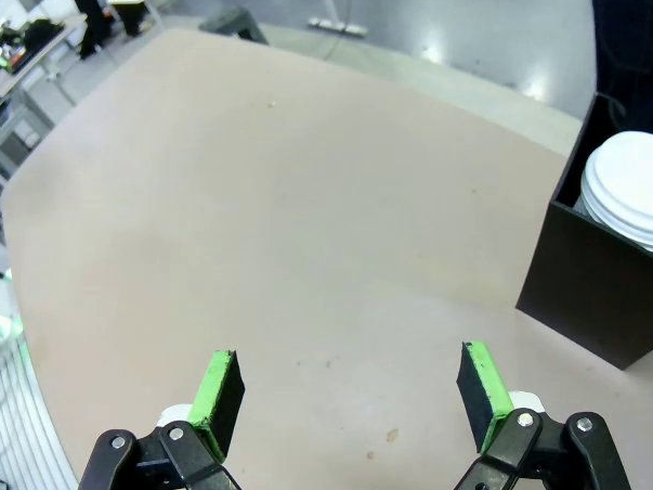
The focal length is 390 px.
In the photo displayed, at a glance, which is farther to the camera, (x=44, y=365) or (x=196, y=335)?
(x=44, y=365)

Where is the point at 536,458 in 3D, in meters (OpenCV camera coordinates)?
(0.053, 0.053, 0.079)

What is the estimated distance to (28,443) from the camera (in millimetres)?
520

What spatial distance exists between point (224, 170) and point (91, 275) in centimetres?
22.8

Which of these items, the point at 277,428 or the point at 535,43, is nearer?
the point at 277,428

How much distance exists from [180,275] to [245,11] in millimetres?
2042

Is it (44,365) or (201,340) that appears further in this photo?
(44,365)

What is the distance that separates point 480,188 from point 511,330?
14.3cm

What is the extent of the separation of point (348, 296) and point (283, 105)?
11.78 inches

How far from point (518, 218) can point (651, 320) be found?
0.171 m

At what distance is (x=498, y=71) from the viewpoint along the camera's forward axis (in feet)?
5.633

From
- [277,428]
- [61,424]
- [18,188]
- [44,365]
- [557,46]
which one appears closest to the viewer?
[277,428]

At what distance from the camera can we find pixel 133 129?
616 millimetres

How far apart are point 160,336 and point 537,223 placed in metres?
0.385

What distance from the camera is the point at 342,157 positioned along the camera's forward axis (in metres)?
0.429

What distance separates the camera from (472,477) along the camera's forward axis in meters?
0.069

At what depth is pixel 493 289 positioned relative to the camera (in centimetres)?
30.6

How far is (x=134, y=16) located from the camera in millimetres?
3452

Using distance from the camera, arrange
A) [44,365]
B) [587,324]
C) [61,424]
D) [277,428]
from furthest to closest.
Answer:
[44,365] > [61,424] > [277,428] > [587,324]

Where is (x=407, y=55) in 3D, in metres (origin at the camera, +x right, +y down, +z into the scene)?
(0.440, -1.029, 1.950)

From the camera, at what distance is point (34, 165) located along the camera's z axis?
71.7cm

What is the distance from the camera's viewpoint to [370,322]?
32.4 centimetres

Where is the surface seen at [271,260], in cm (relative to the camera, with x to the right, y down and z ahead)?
(-5.4, 1.5, 38.6)
